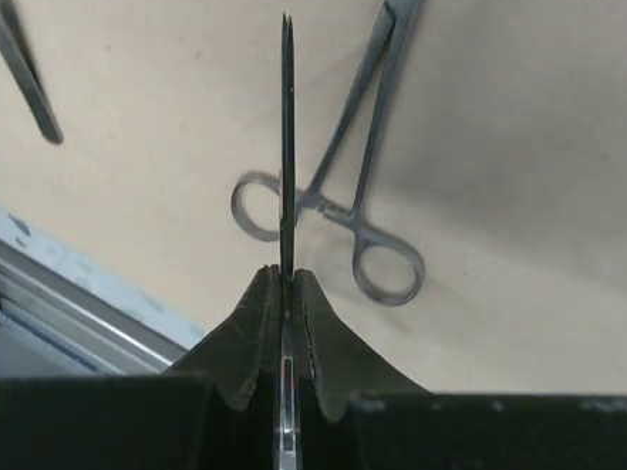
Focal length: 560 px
1. What's the camera depth reading for point column 312, row 173?
17.4 centimetres
2. In this image, which is closer: point column 323, row 159 or point column 570, row 75?
Point column 570, row 75
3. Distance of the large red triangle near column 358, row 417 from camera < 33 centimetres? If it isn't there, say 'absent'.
absent
4. Can you see the forceps?
Yes
